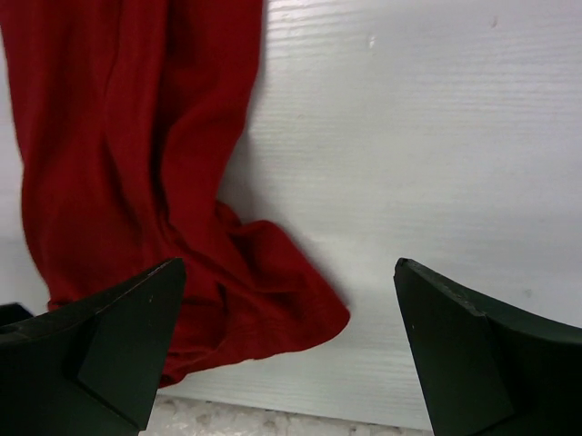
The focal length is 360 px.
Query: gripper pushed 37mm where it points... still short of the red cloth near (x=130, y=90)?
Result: yep
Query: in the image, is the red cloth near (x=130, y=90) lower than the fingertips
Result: nope
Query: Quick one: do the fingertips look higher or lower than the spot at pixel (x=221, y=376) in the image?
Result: higher
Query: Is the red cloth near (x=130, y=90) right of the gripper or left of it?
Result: left
